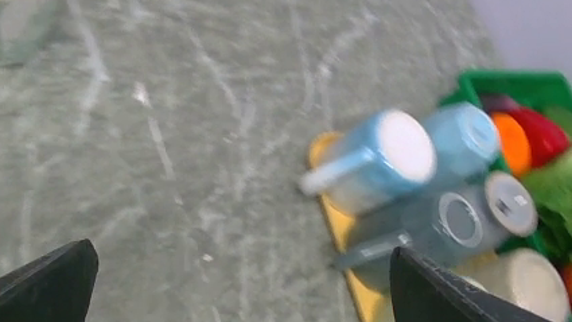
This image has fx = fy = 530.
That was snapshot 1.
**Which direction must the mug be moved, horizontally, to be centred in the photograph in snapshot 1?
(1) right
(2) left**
(2)

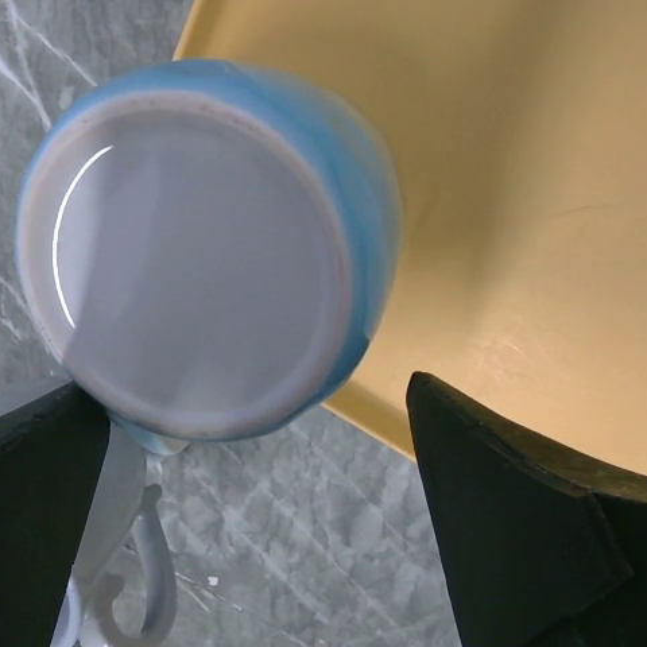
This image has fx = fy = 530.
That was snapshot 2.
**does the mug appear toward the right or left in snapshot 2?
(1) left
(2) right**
(1)

